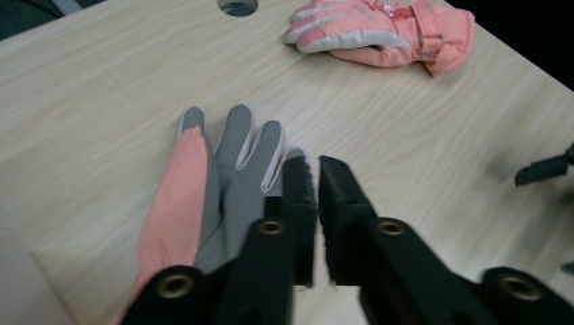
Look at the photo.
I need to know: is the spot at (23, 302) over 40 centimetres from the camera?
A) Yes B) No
B) No
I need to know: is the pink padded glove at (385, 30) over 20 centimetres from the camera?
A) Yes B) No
A) Yes
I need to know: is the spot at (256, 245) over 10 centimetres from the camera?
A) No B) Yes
A) No
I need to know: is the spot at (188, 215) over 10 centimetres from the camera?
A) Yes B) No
A) Yes
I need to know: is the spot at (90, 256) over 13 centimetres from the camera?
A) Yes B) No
A) Yes
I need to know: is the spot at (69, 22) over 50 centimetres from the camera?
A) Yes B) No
B) No
